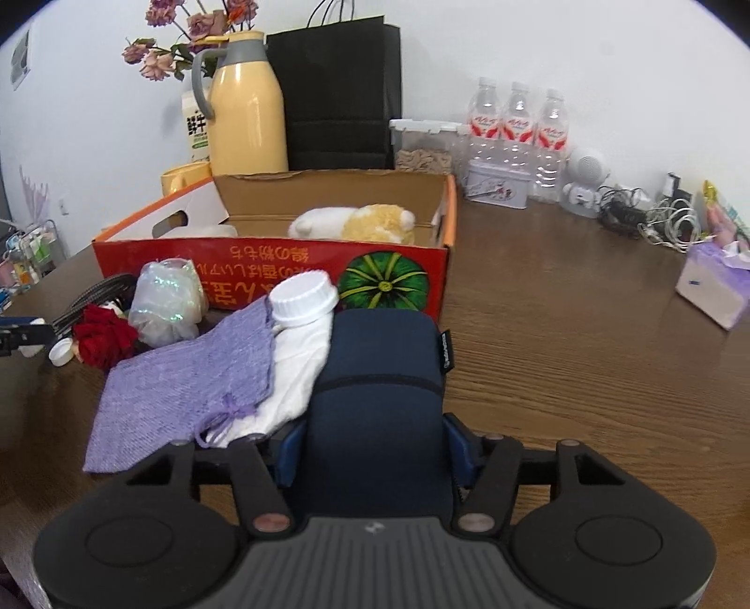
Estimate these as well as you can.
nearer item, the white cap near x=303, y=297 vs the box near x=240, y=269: white cap
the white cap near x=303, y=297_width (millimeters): 33
